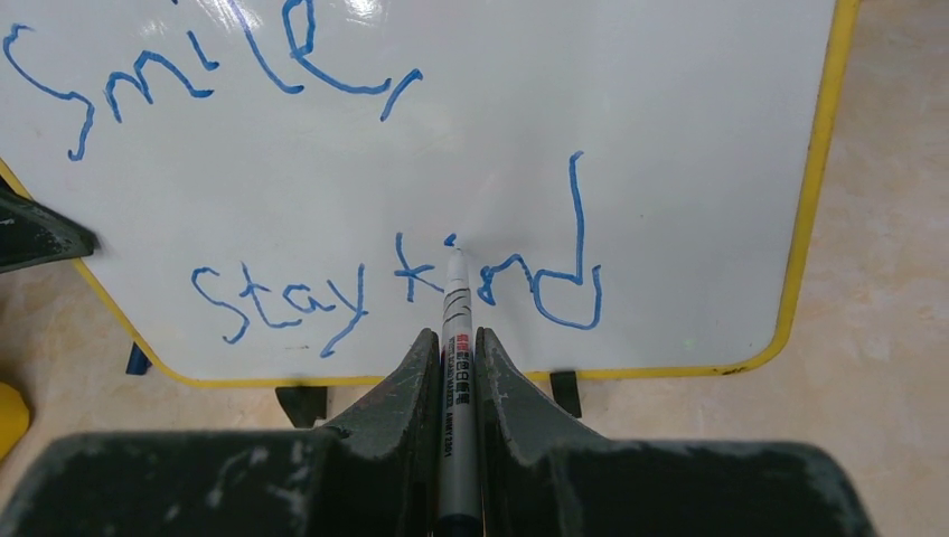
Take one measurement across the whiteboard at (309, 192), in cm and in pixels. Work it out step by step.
True span ≈ 33.8 cm
Endpoints: (29, 192), (800, 192)
Span in the image = 800 − 29 = 771 px
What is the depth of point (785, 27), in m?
0.15
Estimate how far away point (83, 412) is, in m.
0.34
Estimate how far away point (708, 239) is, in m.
0.19
